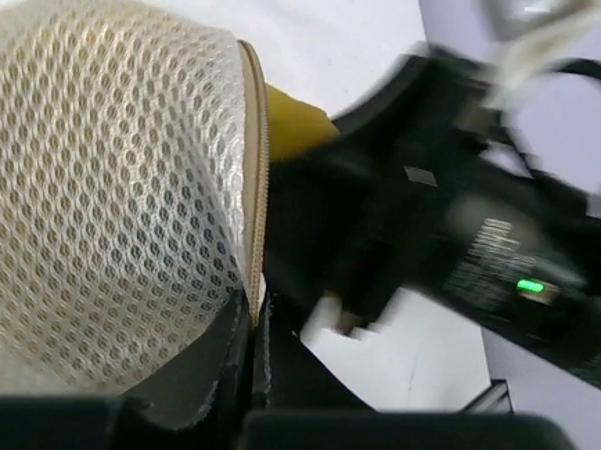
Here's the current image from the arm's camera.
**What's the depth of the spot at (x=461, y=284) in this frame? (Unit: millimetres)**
185 millimetres

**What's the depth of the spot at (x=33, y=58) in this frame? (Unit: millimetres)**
165 millimetres

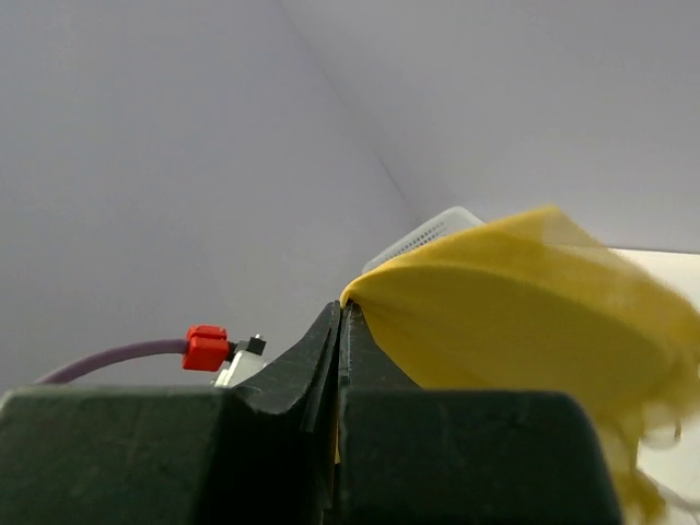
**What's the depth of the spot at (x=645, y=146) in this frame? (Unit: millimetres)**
590 millimetres

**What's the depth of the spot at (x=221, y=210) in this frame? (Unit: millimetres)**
800 millimetres

